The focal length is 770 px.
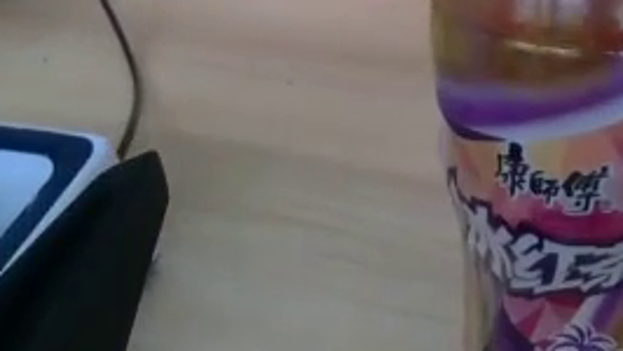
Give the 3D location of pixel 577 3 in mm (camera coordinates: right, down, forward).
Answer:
(43, -28, 121)

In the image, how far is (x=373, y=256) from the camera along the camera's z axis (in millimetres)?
325

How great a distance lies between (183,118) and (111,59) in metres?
0.097

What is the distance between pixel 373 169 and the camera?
0.373 metres

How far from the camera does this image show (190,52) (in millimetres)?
503

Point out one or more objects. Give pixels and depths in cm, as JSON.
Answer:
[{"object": "upright purple-capped plastic tea bottle", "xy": [598, 207], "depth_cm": 14.0}]

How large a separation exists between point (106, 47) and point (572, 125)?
1.448 feet

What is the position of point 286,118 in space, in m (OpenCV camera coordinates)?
(-0.013, -0.031, 0.425)

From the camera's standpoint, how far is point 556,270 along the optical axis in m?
0.152

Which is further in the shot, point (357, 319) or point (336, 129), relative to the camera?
point (336, 129)

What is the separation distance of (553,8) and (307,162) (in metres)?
0.270

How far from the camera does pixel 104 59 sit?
512 mm

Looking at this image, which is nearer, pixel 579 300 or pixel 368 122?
pixel 579 300

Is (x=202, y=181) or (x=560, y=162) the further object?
(x=202, y=181)

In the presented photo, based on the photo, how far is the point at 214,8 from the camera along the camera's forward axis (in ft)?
1.798

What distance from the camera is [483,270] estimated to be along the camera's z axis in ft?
0.550

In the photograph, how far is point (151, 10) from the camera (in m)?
0.563

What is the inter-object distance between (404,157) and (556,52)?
0.254 metres
